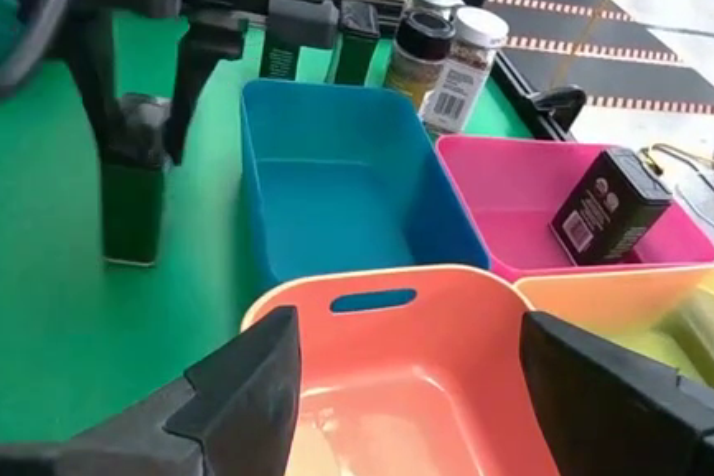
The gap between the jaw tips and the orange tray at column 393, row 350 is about 20.0 cm.
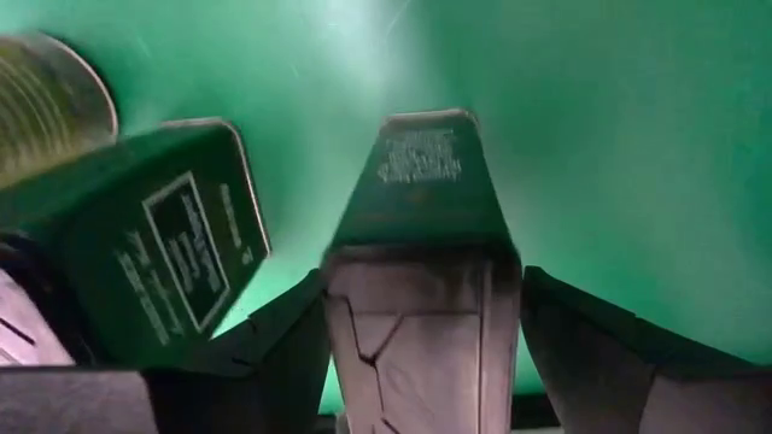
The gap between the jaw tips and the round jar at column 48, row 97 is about 12.5 cm.
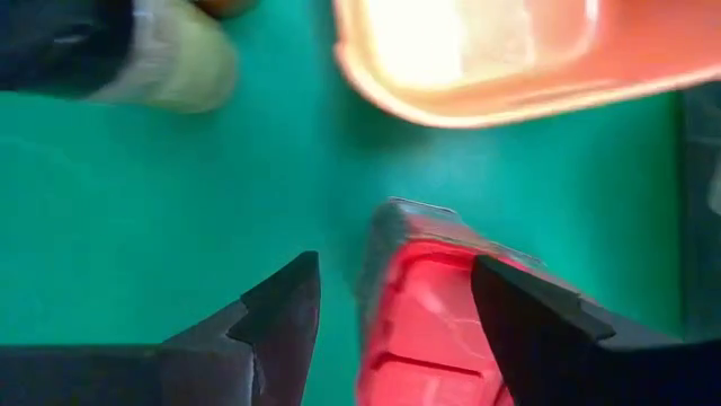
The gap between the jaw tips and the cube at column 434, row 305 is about 1.5 cm.
